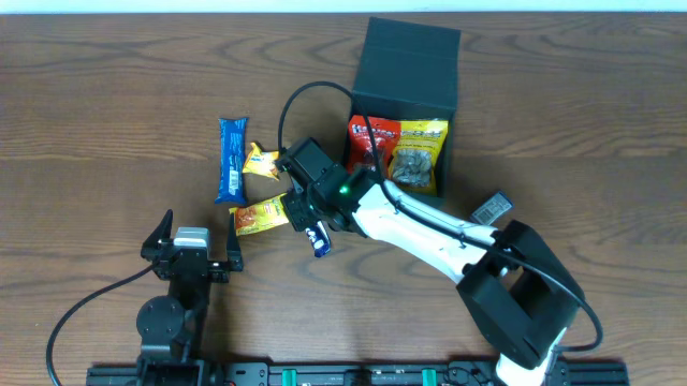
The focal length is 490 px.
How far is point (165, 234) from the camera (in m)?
0.742
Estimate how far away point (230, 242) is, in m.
0.712
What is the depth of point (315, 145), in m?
0.650
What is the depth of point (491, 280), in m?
0.446
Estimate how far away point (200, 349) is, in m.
0.665
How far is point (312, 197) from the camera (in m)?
0.731
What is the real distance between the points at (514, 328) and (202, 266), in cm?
43.1
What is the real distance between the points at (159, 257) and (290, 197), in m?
0.209
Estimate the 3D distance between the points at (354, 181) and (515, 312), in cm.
25.4
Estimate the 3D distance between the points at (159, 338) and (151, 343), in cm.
1.0
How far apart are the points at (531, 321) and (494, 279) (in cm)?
5.9
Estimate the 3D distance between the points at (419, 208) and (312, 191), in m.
0.223
